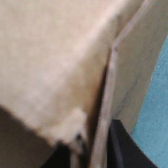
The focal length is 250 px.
The z-distance from the camera to the spot at pixel (140, 165) is 3.2 in.
The picture puts the spot at pixel (138, 152) at a depth of 3.5 in.
The depth of the spot at pixel (65, 150) is 3.6 in.
Between the spot at pixel (107, 149) and the spot at pixel (138, 152), the distance is 0.7 in.
